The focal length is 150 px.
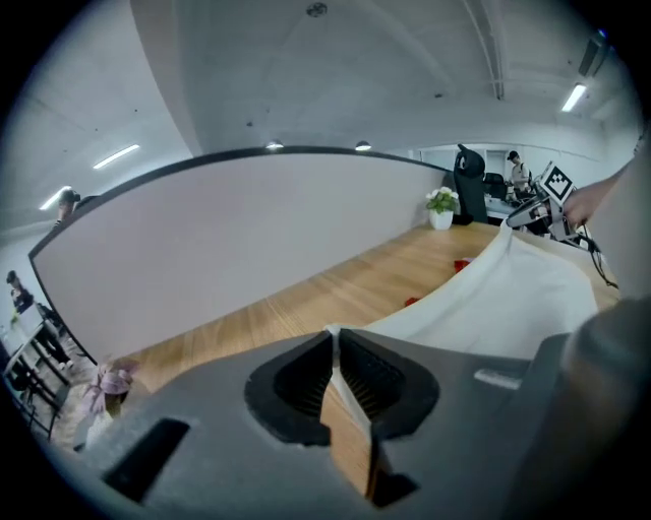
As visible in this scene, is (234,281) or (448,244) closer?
(234,281)

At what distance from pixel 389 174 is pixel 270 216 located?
0.34 meters

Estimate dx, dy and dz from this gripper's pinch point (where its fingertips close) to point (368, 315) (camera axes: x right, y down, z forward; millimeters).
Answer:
(42, 25, 85)

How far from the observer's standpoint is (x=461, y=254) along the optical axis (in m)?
0.30

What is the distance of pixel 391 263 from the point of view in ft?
1.03

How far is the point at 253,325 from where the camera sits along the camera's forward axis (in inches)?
7.76

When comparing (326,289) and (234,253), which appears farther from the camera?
(326,289)

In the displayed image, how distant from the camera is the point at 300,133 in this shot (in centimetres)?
410.7

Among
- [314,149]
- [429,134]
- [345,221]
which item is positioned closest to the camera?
[314,149]

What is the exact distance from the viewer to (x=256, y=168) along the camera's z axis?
200 mm

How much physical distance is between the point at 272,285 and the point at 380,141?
622.9 centimetres

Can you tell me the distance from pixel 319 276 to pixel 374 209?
0.22 metres

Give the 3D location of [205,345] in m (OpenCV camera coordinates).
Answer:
(-0.174, 0.125, 0.161)

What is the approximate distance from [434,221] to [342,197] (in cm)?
38.9

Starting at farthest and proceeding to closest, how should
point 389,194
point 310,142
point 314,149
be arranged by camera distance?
point 310,142 → point 389,194 → point 314,149

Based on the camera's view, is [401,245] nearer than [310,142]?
Yes

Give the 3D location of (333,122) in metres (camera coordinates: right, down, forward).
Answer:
(0.056, -4.126, 3.824)

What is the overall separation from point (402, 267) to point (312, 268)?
0.595ft

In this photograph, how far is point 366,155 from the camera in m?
0.32

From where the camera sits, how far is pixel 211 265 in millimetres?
195

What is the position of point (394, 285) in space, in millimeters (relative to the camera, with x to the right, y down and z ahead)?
(105, 49, 245)

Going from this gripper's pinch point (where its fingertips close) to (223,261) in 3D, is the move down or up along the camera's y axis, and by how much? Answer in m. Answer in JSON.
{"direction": "up", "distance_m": 0.046}

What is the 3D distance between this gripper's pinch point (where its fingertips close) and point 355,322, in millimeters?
86

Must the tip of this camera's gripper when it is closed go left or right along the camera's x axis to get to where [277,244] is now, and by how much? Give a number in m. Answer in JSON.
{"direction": "left", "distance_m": 0.099}

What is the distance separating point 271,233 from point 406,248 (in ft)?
1.06

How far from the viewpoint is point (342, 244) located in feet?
1.11

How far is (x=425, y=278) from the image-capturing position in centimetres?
24.8
